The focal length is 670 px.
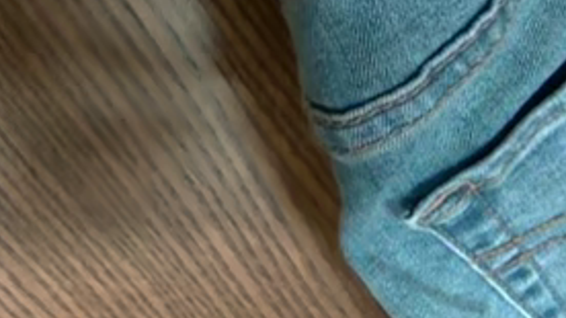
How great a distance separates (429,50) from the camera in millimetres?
138

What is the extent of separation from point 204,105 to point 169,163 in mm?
16

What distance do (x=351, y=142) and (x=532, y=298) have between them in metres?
0.070

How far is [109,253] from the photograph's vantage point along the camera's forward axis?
0.162 m

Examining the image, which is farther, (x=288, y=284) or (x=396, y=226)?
(x=288, y=284)

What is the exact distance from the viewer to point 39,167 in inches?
5.81

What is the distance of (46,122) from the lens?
0.474ft

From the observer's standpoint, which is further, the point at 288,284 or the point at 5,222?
the point at 288,284

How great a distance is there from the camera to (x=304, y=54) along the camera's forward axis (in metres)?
0.137

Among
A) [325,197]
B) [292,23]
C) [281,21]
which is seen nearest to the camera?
[292,23]

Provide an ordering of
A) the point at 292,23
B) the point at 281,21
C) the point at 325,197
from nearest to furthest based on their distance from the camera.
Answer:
the point at 292,23
the point at 281,21
the point at 325,197

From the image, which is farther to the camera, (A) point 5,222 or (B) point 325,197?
(B) point 325,197

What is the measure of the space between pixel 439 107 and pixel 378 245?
0.035 metres

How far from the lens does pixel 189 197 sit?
16.5 cm

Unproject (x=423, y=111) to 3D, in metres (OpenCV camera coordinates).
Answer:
(0.029, -0.010, 0.142)

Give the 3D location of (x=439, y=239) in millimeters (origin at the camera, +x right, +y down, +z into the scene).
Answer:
(35, 18, 156)

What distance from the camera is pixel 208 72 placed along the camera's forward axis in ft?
0.508

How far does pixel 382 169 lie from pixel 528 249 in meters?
0.047

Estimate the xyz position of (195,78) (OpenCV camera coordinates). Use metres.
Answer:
(-0.021, -0.019, 0.154)

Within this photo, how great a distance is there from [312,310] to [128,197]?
6.6cm

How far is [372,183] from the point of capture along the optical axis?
147 millimetres

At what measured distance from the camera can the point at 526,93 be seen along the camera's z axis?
0.151 meters

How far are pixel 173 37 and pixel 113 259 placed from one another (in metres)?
0.057
